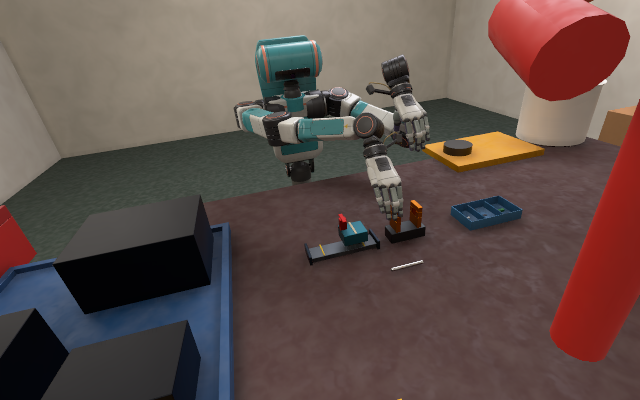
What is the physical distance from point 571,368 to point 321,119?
2.559ft

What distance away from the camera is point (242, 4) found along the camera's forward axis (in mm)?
4490

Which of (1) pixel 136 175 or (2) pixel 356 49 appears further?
(2) pixel 356 49

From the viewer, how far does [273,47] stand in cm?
116.2

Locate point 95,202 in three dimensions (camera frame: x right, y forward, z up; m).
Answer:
(-2.365, 3.349, -0.026)

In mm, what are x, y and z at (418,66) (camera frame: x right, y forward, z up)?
(1717, 5541, 2327)

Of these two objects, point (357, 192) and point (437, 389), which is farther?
point (357, 192)

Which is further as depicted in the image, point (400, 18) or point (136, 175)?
point (400, 18)

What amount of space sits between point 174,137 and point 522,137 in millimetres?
4883

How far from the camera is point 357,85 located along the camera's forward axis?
5424 millimetres

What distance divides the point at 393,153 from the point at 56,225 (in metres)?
3.539

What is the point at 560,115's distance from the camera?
137.4 centimetres

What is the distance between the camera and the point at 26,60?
417.6 centimetres

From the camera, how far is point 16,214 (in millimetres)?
3269

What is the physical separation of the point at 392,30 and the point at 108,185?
469.8cm

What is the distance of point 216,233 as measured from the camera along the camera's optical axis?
1035 millimetres

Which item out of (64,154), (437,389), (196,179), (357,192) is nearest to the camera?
(437,389)

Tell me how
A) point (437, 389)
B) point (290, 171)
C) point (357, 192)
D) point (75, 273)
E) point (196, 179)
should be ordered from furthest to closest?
point (196, 179) → point (290, 171) → point (357, 192) → point (75, 273) → point (437, 389)

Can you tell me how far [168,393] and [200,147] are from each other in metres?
4.591

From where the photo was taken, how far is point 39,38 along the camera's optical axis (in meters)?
4.109

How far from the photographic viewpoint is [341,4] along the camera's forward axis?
4803 mm

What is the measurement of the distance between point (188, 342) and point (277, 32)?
5.027 metres

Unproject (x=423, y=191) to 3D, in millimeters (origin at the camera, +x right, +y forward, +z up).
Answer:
(390, 1199, 32)
